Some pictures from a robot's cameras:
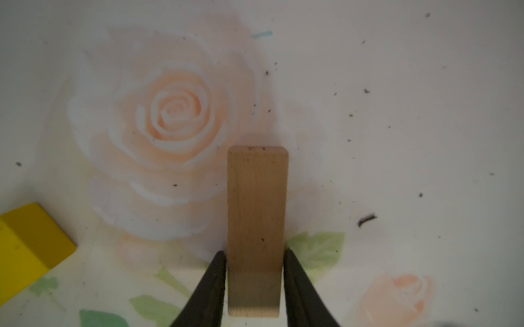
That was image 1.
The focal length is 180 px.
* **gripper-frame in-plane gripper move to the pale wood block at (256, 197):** right by 0.0 centimeters, up by 4.0 centimeters
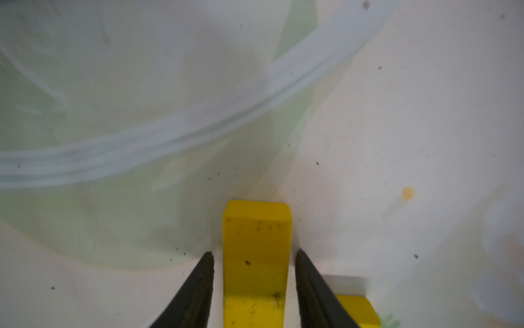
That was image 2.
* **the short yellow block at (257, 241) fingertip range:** 2.4 centimeters
